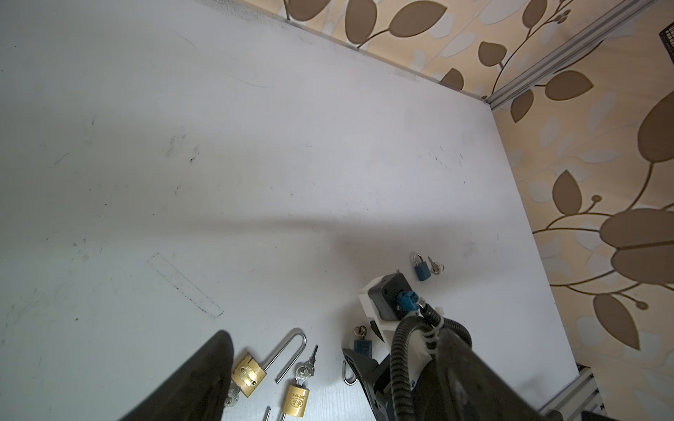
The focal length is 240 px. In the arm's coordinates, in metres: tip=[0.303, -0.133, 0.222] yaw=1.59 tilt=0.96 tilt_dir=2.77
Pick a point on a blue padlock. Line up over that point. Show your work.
Blue padlock: at (422, 269)
Going straight down, the gripper lands at: (245, 328)
Error right in the picture ≈ 0.271 m
Error up in the picture ≈ 0.077 m
Picture right, in the arm's axes = (cos(yaw), sin(yaw)) = (cos(1.59), sin(1.59)) = (-0.019, 1.000)
Picture up, in the arm's axes = (-sin(yaw), cos(yaw)) = (-1.000, -0.019)
Move = error right × picture right + error up × picture up = 0.271 × (-0.019, 1.000) + 0.077 × (-1.000, -0.019) = (-0.082, 0.270) m
Goal = tip + move = (0.303, -0.133) + (-0.082, 0.270) = (0.221, 0.137) m
Distance to move = √((-0.082)² + 0.270²) = 0.282 m
Lined up already (within 0.02 m)? 0.282 ≥ 0.02, so no
